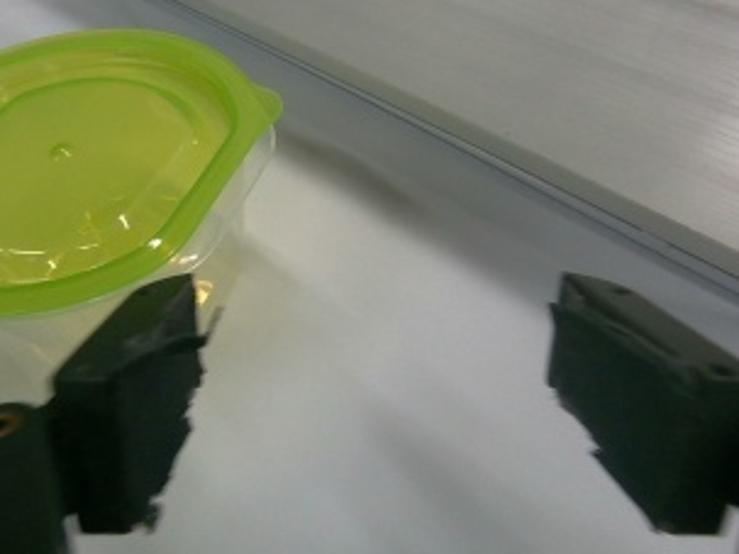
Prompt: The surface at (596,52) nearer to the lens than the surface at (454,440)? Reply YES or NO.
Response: NO

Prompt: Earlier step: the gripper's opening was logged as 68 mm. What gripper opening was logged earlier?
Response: 68 mm

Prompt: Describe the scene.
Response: A clear plastic container with a green lid sits on a pale, smooth surface at the left. Two black gripper fingers reach in from the left and right, with nothing held between them. A light greyish panel or surface runs diagonally across the upper right.

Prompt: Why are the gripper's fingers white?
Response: They aren't white; the gripper's fingers are black.

